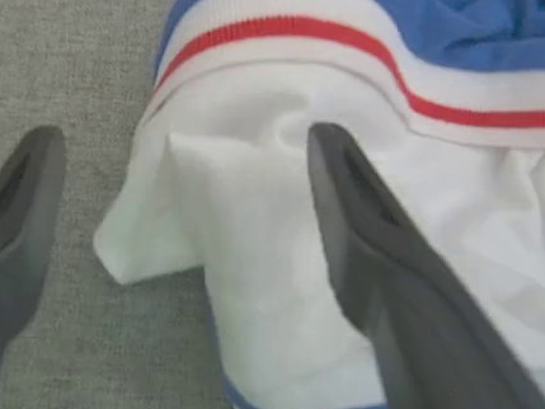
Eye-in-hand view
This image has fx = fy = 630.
z offset the point at 74,346 from the point at 417,297: 6.2 cm.
the point at 59,62 vs the point at 385,318 nearer: The point at 385,318.
the point at 56,67 range from camera: 16.3 cm.
3D dist the point at 74,346 to the point at 92,263: 1.9 cm.
range to the point at 300,43: 13.2 cm.
d(the point at 56,67, the point at 300,43): 7.2 cm.
distance from the point at 385,318 to the point at 59,62: 11.9 cm.
